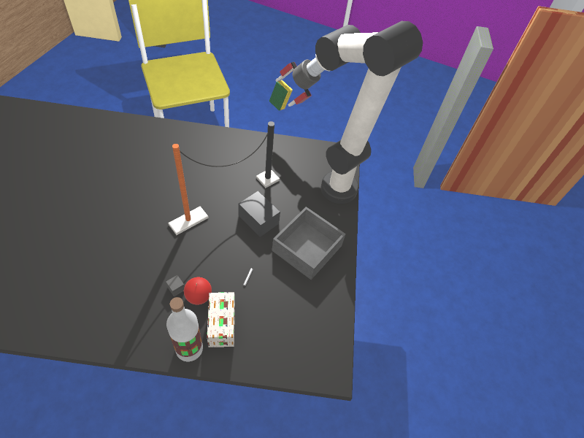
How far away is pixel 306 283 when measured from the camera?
1.453m

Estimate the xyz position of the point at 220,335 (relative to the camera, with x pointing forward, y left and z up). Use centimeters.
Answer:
(125.3, 19.6, -31.8)

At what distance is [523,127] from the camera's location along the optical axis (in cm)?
247.1

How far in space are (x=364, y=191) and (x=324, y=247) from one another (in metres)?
1.429

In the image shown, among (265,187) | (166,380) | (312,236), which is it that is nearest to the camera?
(312,236)

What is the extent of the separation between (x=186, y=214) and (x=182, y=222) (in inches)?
1.59

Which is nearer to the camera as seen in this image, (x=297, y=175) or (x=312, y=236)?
(x=312, y=236)

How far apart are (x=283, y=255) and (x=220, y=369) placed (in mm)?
402

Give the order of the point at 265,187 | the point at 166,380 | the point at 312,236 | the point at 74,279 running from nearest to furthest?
the point at 74,279 → the point at 312,236 → the point at 265,187 → the point at 166,380

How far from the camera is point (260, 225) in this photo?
148.3 cm

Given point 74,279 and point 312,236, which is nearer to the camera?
point 74,279

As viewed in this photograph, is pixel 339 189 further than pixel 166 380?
No

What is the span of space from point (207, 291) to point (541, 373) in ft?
6.123

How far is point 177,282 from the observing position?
1.375 meters

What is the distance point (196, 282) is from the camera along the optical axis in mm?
1340

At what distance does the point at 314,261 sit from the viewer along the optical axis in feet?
4.916

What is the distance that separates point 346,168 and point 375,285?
3.893 feet

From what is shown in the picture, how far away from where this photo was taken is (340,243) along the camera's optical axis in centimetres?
150.7

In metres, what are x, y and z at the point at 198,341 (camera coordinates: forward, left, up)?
(1.216, 0.248, -0.324)

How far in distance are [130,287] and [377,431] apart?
134.9cm

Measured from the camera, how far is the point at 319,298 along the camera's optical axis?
56.21 inches

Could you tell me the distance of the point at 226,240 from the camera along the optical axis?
1521 mm

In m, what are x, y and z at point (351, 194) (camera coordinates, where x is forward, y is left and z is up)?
(1.633, -0.212, 0.087)
